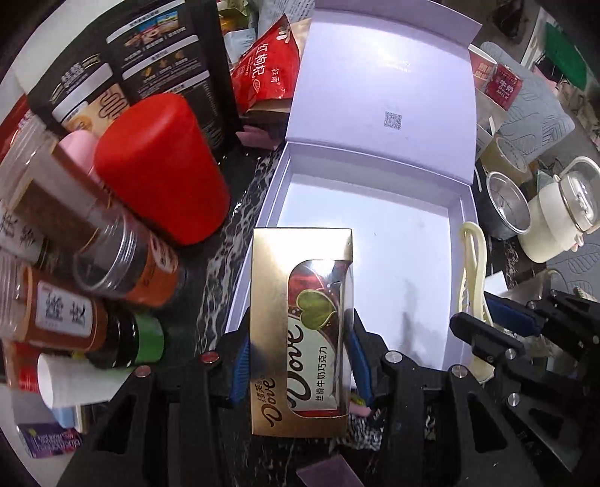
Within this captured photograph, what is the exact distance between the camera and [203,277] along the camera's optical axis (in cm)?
24.3

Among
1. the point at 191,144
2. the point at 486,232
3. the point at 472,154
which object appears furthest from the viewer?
the point at 486,232

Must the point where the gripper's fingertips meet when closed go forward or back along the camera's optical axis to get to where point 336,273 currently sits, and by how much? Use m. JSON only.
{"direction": "back", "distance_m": 0.037}

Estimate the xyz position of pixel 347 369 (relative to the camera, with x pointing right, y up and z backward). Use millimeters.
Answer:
(21, -50, -88)

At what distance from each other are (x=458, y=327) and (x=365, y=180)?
201 millimetres

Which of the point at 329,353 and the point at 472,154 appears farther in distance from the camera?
the point at 472,154

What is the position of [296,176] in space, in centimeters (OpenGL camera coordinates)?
(-0.2, 9.6, -27.7)

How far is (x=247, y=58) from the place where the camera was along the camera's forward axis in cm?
23.2

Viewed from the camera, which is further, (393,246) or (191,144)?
(393,246)

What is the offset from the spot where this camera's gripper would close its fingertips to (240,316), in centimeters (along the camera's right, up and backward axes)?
(-4.9, -1.9, -5.7)

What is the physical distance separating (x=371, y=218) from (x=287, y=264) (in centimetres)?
18.9

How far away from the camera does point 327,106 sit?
0.693 ft

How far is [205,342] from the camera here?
8.56 inches

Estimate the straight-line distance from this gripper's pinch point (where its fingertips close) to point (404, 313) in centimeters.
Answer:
14.3

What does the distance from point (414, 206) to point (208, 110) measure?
27.6 cm

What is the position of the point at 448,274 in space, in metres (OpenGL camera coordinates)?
(0.176, -0.025, -0.228)

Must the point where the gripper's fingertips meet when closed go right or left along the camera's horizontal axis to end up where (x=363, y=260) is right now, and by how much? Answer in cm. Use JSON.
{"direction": "right", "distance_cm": 6.9}

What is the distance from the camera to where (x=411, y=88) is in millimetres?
188

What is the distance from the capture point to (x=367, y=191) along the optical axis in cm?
26.7

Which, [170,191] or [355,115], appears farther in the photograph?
[355,115]

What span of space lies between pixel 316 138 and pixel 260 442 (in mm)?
329

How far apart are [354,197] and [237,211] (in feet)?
0.464

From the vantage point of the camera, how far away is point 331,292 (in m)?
0.092

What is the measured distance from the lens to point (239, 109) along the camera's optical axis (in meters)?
0.258

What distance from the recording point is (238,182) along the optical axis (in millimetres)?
285

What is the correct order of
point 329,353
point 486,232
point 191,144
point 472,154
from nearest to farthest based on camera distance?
point 329,353 → point 191,144 → point 472,154 → point 486,232

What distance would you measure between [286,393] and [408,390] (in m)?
0.052
